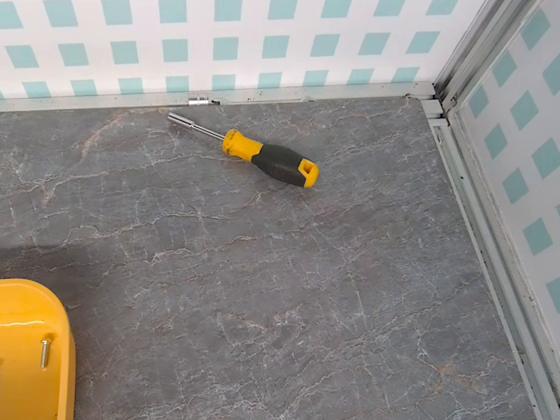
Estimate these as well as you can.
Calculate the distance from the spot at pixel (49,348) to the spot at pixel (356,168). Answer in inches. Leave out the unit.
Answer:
14.7
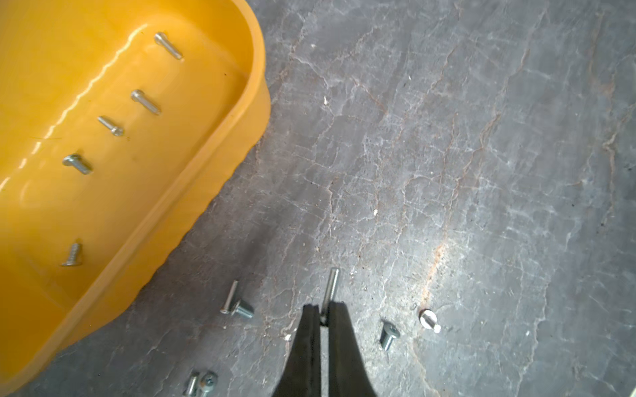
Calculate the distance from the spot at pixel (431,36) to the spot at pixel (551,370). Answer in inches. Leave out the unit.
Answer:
10.1
